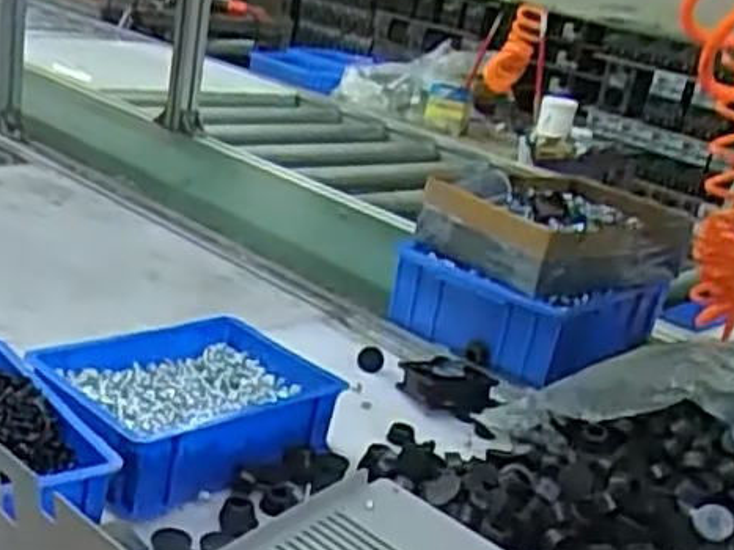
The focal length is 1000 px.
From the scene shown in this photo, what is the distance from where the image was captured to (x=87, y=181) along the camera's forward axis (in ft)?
4.401

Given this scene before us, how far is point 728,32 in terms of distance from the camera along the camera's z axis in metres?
0.653

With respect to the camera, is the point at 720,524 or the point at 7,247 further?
the point at 7,247

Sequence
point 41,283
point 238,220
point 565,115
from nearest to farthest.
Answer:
point 41,283 → point 238,220 → point 565,115

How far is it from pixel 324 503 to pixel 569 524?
0.489 ft

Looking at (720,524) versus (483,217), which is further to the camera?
(483,217)

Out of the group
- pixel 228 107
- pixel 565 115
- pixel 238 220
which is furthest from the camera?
pixel 565 115

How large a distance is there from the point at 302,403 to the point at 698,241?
68.4 centimetres

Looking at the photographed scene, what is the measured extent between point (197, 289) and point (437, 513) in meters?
0.494

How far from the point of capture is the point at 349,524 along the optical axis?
59.0 centimetres

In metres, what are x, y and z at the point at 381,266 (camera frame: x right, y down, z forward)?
(0.017, -0.010, 1.264)

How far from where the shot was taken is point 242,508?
0.659m

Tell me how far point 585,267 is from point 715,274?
1.001ft

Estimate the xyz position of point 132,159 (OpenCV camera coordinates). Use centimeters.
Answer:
(-35.1, -17.2, 149.8)

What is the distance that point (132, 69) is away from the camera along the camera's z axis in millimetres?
2682

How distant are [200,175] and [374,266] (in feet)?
1.129

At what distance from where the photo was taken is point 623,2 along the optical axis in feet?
2.902

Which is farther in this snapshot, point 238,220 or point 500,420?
point 238,220

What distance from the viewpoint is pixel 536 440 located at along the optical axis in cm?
75.5

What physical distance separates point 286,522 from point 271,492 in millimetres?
91

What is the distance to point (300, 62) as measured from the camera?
2.510m

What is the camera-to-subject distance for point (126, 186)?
1.358 m

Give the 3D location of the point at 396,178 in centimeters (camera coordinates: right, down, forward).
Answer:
(5.2, -17.0, 179.3)
